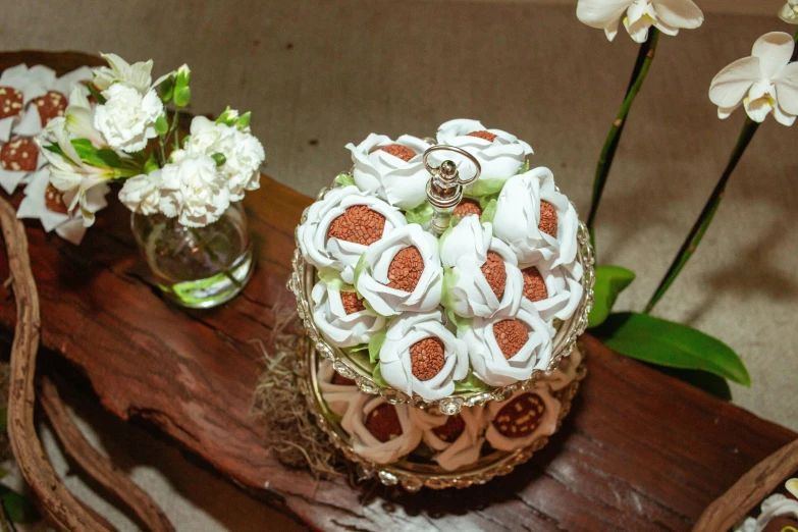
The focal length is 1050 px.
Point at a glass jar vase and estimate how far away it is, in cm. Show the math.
Location: (197, 257)
Edges: (139, 245), (253, 268)
Size in the image = √((253 − 139)² + (268 − 245)²) = 116 px
Real size ≈ 10.4 cm
Distance from the camera = focal length × real size / size in the image = 1050 × 10.4 / 116 = 94.1 cm
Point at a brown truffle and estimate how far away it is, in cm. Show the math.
Location: (358, 225)
Edges: (327, 229), (384, 223)
Size in the image = √((384 − 327)² + (229 − 223)²) = 57 px
Real size ≈ 3.8 cm
Distance from the camera = focal length × real size / size in the image = 1050 × 3.8 / 57 = 70.0 cm
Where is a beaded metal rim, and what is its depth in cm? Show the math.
Location: (454, 400)
Edges: (310, 335), (579, 335)
Size in the image = 579 − 310 = 269 px
Real size ≈ 19.0 cm
Distance from the camera = focal length × real size / size in the image = 1050 × 19.0 / 269 = 74.2 cm
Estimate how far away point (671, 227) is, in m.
1.25
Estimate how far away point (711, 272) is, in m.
1.22
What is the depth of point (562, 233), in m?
0.72
